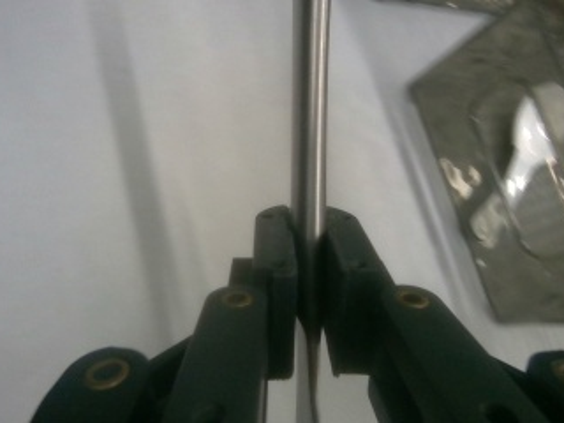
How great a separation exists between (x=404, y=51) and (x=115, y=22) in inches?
6.69

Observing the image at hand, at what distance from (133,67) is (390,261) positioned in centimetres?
14.7

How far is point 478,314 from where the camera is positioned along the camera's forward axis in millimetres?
210

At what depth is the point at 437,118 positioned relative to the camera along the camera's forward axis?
0.714 ft

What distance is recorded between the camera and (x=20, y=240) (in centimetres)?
12.2

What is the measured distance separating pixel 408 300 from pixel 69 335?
0.108m

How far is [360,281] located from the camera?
0.236 ft

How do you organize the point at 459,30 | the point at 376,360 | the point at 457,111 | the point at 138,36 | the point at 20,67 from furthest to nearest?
1. the point at 459,30
2. the point at 457,111
3. the point at 138,36
4. the point at 20,67
5. the point at 376,360

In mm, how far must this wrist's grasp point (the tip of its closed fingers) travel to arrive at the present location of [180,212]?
59

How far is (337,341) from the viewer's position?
7.6 cm

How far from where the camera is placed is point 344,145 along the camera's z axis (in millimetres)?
198

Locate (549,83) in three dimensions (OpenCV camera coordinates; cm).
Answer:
(11.4, -5.5, 16.7)

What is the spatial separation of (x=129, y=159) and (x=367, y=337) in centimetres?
11.3

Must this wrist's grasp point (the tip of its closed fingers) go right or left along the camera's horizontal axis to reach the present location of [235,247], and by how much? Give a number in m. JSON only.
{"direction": "left", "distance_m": 0.024}

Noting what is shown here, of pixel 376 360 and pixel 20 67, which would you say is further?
pixel 20 67

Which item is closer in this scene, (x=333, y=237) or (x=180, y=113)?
(x=333, y=237)

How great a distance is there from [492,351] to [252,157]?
0.539 ft

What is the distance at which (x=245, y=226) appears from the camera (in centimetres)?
16.1

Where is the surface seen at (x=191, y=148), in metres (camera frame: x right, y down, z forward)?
(-0.038, -0.026, 0.159)

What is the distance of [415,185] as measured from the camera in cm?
21.4

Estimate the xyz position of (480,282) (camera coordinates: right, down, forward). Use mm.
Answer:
(110, 40, 216)

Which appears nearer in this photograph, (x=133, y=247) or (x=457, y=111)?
(x=133, y=247)

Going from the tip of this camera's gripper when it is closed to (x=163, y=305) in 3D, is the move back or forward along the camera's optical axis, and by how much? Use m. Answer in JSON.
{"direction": "forward", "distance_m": 0.025}

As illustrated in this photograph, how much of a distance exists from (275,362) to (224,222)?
89 millimetres

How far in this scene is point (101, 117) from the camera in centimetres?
14.5

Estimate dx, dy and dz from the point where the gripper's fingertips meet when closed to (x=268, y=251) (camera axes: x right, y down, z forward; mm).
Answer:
(-8, 1, -33)

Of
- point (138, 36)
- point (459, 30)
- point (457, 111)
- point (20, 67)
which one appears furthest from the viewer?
point (459, 30)
